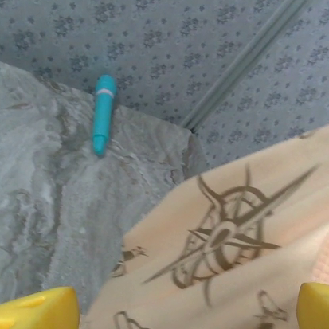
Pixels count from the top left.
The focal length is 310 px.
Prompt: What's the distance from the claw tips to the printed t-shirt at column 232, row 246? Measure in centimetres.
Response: Around 7.9 cm

